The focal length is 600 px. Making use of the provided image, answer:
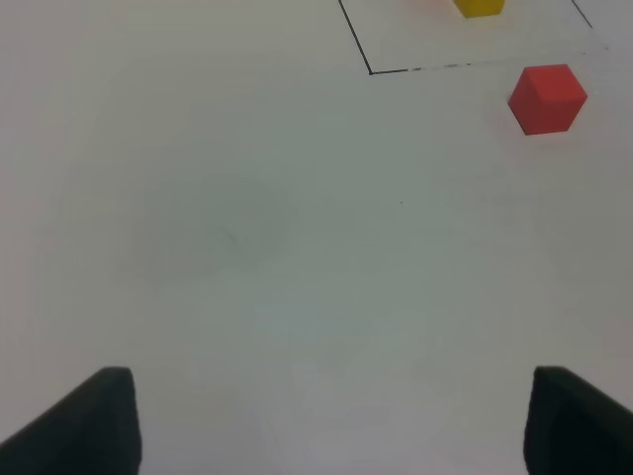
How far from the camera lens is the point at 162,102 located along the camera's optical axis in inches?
18.59

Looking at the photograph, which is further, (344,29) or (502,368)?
(344,29)

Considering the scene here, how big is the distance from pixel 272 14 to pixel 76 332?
333 millimetres

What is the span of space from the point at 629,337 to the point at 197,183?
303mm

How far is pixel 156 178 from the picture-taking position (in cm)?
42.9

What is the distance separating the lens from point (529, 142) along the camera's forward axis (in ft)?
1.556

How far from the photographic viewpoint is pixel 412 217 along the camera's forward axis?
1.395 feet

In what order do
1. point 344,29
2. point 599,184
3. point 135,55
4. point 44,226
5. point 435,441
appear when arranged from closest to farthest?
1. point 435,441
2. point 44,226
3. point 599,184
4. point 135,55
5. point 344,29

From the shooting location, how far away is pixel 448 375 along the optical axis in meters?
0.358

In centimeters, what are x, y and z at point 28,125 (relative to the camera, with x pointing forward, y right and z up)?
(45.0, -21.2, 8.1)

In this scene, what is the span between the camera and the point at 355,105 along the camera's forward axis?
0.486 meters

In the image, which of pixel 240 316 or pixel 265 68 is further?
pixel 265 68

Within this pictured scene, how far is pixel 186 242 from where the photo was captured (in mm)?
400

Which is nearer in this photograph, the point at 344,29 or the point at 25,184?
the point at 25,184

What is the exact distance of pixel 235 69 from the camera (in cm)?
50.0

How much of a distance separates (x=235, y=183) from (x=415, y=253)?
13.7cm

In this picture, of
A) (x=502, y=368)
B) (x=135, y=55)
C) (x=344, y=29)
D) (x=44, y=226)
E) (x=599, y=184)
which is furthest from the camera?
(x=344, y=29)

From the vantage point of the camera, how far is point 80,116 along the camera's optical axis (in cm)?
45.8

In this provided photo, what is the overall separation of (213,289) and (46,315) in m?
0.098

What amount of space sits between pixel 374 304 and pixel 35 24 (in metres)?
0.378

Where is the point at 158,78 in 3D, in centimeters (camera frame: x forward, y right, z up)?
(48.7, -12.6, 12.5)

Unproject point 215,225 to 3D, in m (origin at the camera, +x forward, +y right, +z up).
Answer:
(0.410, -0.068, 0.006)

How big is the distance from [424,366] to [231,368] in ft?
0.375
